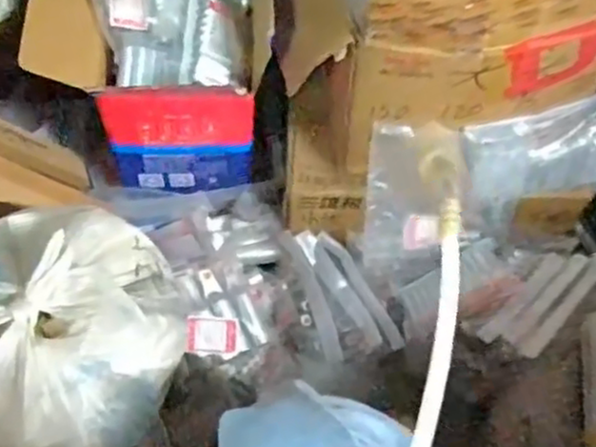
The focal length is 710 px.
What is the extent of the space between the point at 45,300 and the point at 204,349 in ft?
1.248

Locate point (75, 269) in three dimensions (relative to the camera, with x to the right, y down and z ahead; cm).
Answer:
(-20.1, 4.1, 62.4)

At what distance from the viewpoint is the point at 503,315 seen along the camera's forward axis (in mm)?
932

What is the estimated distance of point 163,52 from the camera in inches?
36.99

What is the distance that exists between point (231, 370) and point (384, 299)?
0.824 ft

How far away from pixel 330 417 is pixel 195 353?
1.467 ft

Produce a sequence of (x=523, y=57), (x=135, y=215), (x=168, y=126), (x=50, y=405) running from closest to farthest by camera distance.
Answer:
1. (x=50, y=405)
2. (x=523, y=57)
3. (x=168, y=126)
4. (x=135, y=215)

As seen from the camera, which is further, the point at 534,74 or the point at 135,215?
the point at 135,215

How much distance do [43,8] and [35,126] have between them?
0.924ft

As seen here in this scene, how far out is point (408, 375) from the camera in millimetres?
986

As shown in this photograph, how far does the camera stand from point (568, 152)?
982 millimetres

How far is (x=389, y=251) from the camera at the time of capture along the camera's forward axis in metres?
1.015

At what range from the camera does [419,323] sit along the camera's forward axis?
988mm

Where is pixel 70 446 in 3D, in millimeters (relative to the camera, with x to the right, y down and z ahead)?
(-194, 190, 586)

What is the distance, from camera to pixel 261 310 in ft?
3.498

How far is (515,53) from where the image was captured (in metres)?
0.859

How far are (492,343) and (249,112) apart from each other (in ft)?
1.412

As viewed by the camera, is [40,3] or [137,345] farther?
[40,3]

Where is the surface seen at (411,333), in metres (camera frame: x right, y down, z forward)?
(0.154, 0.151, 0.994)

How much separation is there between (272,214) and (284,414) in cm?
58.0

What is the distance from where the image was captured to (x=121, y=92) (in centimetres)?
89.3

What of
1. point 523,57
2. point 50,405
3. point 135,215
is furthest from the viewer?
point 135,215

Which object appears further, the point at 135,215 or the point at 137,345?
the point at 135,215
